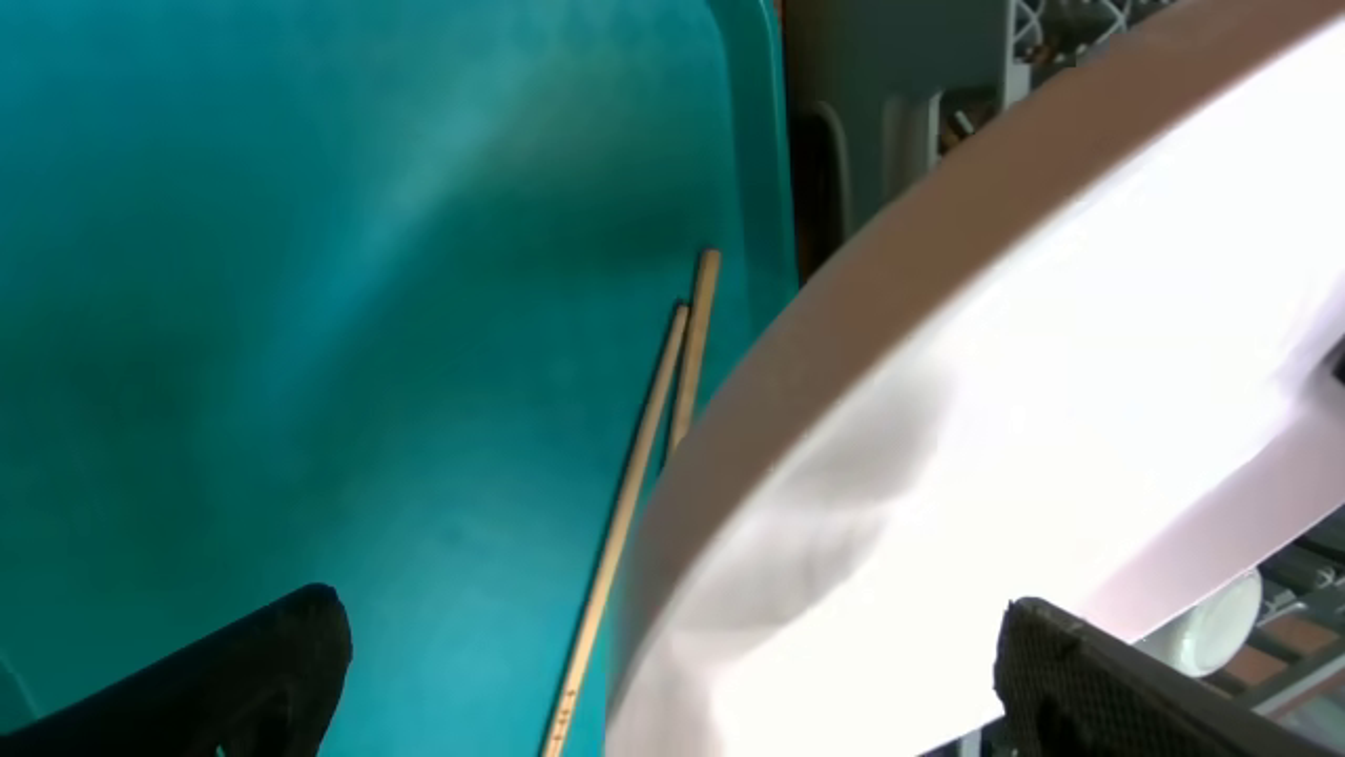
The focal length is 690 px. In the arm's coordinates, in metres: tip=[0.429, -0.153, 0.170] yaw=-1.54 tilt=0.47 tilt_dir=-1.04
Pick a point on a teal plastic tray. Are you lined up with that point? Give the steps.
Teal plastic tray: pixel (366, 207)
Where the gripper would land: (479, 366)
Error right in the picture ≈ -0.033 m
Error up in the picture ≈ 0.056 m
Picture right, in the arm's axes = (cos(yaw), sin(yaw)) = (cos(-1.54), sin(-1.54)) = (0.031, -1.000)
Picture up, in the arm's axes = (-sin(yaw), cos(yaw)) = (1.000, 0.031)
Move = error right × picture right + error up × picture up = -0.033 × (0.031, -1.000) + 0.056 × (1.000, 0.031) = (0.055, 0.035) m
Target = tip + move = (0.429, -0.153) + (0.055, 0.035) = (0.484, -0.118) m
Length of the move = √(0.055² + 0.035²) = 0.065 m
Lined up (within 0.02 m)? 0.065 ≥ 0.02, so no
